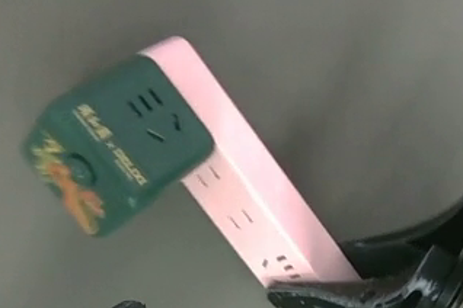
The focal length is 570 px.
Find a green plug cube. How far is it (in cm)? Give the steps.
Location: (115, 140)
Edges: (74, 89), (157, 195)
Size in pixels = √((157 - 74)² + (195 - 89)²) = 135 px
Real size ≈ 5.5 cm
Distance = focal length × real size / size in pixels = 570 × 5.5 / 135 = 23.2 cm
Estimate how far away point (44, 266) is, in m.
0.317
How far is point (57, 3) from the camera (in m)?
0.300
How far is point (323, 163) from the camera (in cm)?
34.6
